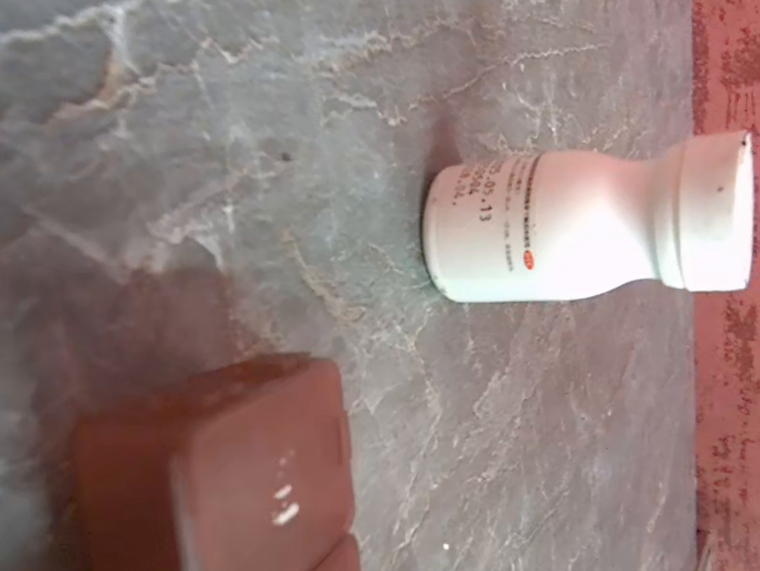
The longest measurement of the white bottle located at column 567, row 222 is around 2.9 inches.
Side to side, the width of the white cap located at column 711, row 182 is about 0.7 inches.
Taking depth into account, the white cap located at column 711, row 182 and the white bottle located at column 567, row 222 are 1.2 inches apart.
